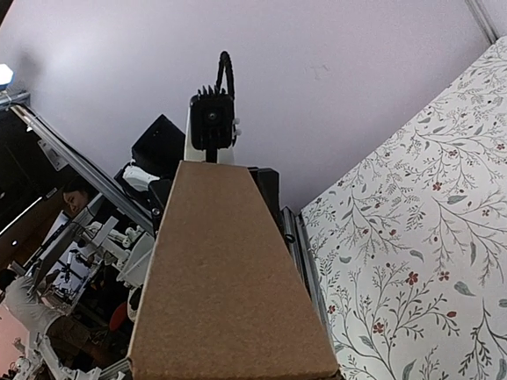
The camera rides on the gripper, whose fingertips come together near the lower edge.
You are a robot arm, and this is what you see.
From the fingertips, the distance to the floral cloth at 408,233 comes to 39.3 cm.
The box at 230,344 is at a depth of 6.6 cm.
In the wrist camera image, pointing straight at the box at 230,344 requires the gripper to move up.
